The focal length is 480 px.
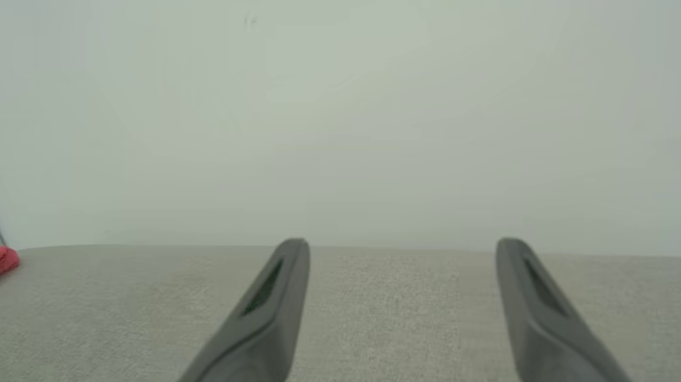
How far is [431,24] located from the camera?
581mm

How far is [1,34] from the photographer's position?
0.817 m

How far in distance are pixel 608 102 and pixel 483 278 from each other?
293 millimetres

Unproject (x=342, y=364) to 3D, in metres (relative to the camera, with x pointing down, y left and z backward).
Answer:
(0.120, -0.001, -0.320)

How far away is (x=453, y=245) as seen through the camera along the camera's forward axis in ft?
2.180

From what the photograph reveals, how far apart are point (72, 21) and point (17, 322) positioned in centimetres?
49.9

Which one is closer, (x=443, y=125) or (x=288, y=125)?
(x=443, y=125)

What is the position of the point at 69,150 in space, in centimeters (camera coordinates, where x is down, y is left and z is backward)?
(-6.8, 45.8, -85.4)

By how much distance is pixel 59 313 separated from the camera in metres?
0.454

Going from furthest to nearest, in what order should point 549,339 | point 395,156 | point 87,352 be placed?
point 395,156, point 87,352, point 549,339

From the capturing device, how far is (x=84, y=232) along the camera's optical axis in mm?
913

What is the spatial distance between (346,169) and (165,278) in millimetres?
291

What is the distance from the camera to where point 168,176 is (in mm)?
799

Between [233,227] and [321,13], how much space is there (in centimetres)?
36.4

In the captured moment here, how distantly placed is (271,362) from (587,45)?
0.569m

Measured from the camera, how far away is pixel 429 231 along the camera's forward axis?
0.671m

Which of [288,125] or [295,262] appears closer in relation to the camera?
[295,262]

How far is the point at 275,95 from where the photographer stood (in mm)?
684

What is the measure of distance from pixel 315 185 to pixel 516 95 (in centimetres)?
31.0

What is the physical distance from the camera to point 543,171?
1.926ft

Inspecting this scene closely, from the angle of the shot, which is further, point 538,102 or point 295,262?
point 538,102

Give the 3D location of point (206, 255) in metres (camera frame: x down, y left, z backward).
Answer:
(0.074, 0.153, -0.558)

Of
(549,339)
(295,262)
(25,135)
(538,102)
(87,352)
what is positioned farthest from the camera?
(25,135)
